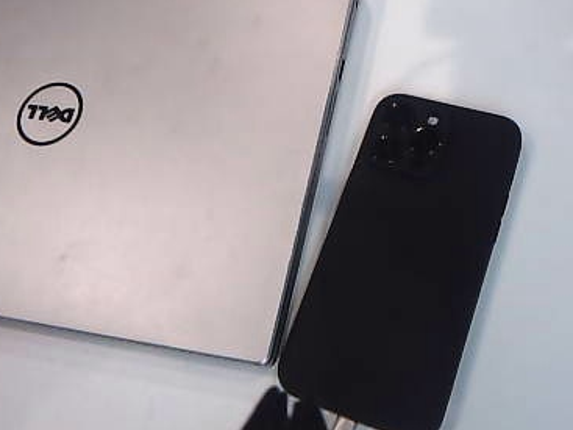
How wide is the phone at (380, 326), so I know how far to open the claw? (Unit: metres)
roughly 0.079 m
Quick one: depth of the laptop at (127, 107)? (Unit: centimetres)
That's 40.1 cm.
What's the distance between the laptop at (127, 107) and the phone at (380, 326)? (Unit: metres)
approx 0.189 m
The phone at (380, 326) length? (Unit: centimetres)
Around 16.0 cm long.
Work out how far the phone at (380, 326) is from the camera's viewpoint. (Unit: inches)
13.0 in.
